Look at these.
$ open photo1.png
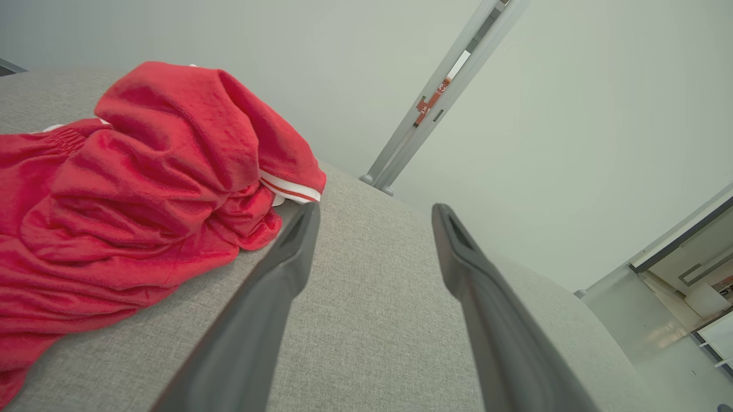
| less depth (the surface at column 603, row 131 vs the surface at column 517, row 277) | The surface at column 517, row 277 |
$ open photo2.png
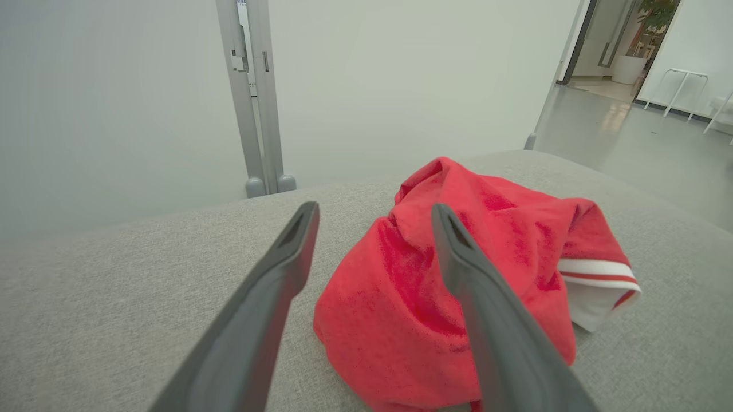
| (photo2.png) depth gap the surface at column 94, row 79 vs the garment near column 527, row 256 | 0.286 m |
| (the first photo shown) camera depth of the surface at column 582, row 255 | 0.964 m |
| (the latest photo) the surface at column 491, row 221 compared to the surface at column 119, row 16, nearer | The surface at column 491, row 221 |
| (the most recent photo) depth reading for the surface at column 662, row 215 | 0.365 m |
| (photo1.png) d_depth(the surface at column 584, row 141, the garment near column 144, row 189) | 0.590 m |
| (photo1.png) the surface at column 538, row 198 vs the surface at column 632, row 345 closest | The surface at column 538, row 198 |
